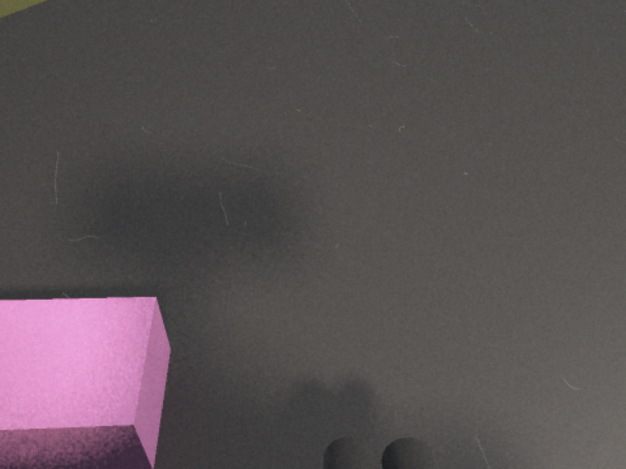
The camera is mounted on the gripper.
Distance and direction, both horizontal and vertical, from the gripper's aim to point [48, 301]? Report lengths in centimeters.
9cm left / 2cm up

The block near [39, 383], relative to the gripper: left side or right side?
left

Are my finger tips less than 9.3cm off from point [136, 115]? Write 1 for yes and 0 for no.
0

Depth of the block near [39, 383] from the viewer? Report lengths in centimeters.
approximately 15cm

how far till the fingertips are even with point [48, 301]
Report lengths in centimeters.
approximately 4cm

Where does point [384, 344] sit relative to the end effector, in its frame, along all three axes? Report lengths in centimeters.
1cm right / 0cm up / 7cm forward

